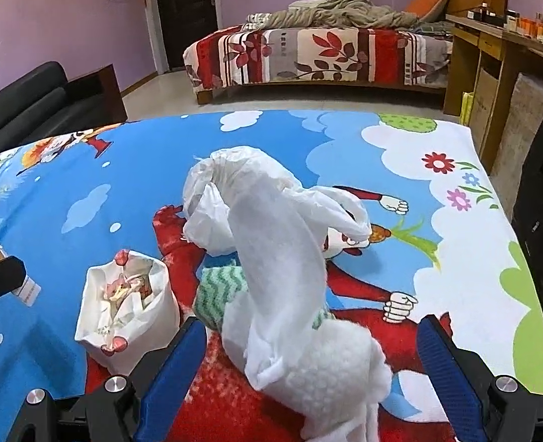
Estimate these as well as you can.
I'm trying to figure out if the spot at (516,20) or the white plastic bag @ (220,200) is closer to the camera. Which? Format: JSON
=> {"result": "white plastic bag @ (220,200)"}
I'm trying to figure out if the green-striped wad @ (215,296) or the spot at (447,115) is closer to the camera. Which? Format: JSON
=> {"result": "green-striped wad @ (215,296)"}
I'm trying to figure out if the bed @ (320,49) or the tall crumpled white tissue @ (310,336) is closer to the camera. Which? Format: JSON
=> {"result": "tall crumpled white tissue"}
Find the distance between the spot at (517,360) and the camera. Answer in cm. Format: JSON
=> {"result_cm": 12}
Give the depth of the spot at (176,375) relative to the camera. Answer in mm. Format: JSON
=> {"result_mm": 86}
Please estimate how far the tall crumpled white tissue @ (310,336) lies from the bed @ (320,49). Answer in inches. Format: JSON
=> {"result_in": 82}
